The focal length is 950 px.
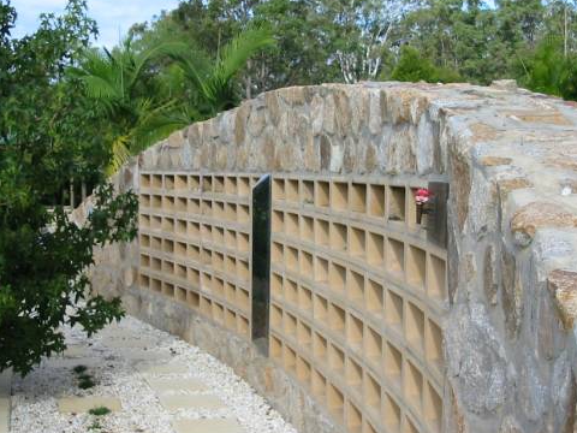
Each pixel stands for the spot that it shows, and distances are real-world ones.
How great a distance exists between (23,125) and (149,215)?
152 inches

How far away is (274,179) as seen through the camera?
6.35 m

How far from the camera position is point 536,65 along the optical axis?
9.49 m

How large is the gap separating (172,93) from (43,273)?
32.1 ft

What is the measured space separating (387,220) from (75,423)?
278 cm

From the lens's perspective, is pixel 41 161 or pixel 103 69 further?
pixel 103 69

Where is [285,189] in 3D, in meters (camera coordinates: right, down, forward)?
(-0.02, -0.18, 6.12)

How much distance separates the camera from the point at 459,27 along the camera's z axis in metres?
35.6

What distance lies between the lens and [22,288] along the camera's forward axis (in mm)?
5974

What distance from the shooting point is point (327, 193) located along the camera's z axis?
5.32 metres

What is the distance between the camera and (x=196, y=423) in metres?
6.01

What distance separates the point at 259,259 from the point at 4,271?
1824 millimetres

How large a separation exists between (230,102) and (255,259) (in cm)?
712

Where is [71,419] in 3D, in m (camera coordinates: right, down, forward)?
(-1.38, 1.29, 6.00)

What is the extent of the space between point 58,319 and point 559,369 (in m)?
4.64

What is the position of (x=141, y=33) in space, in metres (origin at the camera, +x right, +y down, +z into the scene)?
(-5.41, -6.73, 34.56)

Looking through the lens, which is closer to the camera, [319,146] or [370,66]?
[319,146]

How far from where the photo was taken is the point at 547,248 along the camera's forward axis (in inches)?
93.8

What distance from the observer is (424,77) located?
11479mm

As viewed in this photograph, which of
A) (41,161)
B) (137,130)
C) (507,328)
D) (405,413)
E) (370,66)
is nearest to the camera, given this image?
(507,328)

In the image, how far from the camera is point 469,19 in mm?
37172

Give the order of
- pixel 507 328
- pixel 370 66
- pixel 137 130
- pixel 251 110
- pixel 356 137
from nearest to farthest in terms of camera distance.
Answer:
pixel 507 328 → pixel 356 137 → pixel 251 110 → pixel 137 130 → pixel 370 66

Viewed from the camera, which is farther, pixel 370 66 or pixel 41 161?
pixel 370 66
